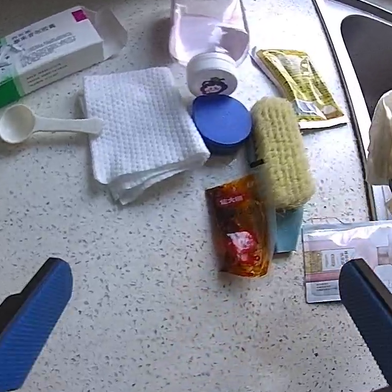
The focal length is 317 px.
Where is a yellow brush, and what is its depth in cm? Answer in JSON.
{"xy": [281, 154], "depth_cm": 21.5}
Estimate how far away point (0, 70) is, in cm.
20.6
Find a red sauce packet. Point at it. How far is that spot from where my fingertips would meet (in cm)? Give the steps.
Where the fingertips would meet: at (202, 248), depth ≈ 13.1 cm
Red sauce packet: at (239, 226), depth ≈ 20.1 cm
Ahead = object depth - fingertip depth = 20.1 - 13.1 = 7.0 cm
Right of the fingertips ≈ 2.4 cm
Down from the fingertips ≈ 0.5 cm
Total distance = √(ahead² + right² + down²) = √(7.0² + 2.4² + 0.5²) = 7.4 cm
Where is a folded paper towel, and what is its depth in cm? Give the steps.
Location: (140, 128)
Opposite edges: (89, 148), (183, 103)
Size in the image = √((183 - 89)² + (148 - 103)²) = 104 px
Physical size ≈ 7.6 cm
Distance = focal length · physical size / size in the image = 317 · 7.6 / 104 = 23.2 cm
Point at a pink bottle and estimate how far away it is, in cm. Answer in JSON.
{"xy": [208, 25], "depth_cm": 23.6}
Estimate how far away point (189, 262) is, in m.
0.198
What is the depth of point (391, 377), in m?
0.061
